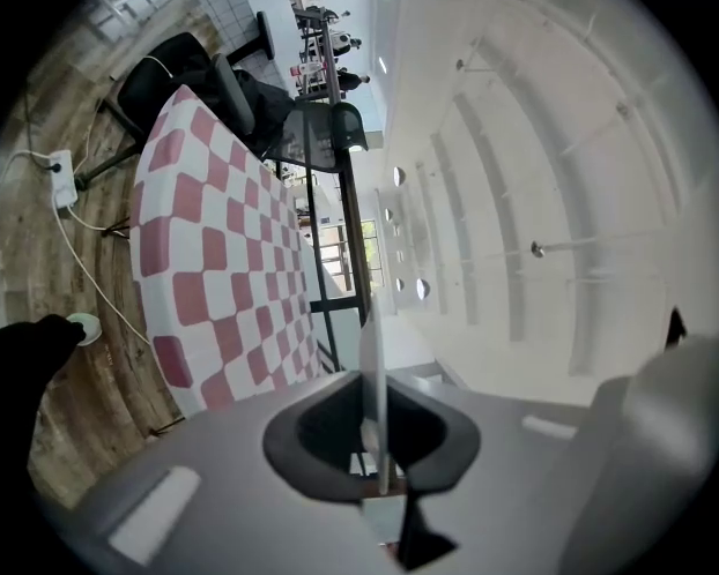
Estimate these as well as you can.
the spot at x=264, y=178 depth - 0.47m
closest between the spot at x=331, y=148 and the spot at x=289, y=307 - The spot at x=289, y=307
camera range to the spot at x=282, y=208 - 0.61m
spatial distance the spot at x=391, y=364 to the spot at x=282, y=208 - 3.71m
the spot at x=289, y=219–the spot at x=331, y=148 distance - 0.40m
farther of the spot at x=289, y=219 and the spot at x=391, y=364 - The spot at x=391, y=364
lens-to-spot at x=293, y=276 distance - 0.65m
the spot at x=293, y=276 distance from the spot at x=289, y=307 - 0.13m
